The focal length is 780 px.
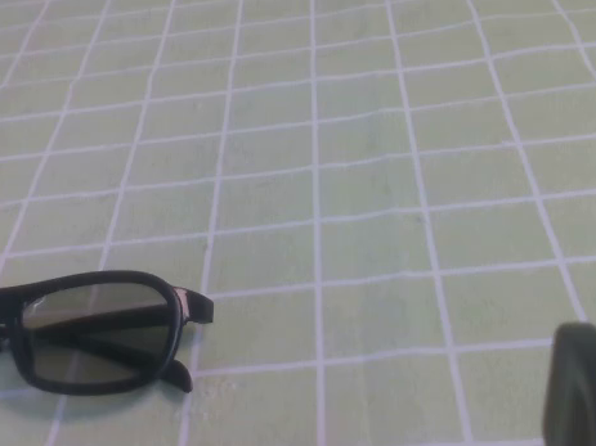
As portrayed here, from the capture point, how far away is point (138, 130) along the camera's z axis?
0.460 m

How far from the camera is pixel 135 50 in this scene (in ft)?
1.769

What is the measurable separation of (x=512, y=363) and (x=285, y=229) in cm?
12.9

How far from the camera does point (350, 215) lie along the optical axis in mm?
373

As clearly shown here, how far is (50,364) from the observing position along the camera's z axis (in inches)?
12.82

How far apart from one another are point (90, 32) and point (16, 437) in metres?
0.348

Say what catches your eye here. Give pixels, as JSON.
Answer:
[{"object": "glasses", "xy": [98, 314]}]

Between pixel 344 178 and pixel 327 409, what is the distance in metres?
0.141

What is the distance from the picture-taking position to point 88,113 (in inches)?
19.03

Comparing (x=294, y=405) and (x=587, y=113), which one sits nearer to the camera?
(x=294, y=405)

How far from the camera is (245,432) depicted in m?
0.288

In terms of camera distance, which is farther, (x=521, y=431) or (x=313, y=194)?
(x=313, y=194)

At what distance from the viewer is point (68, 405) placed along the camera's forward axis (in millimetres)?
312

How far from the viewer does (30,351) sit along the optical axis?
32.6cm

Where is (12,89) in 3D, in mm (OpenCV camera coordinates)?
(-186, -87, 520)

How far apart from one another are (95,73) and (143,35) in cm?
5.3

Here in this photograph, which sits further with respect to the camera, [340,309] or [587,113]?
[587,113]

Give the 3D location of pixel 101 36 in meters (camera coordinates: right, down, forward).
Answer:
(-0.139, -0.132, 0.562)
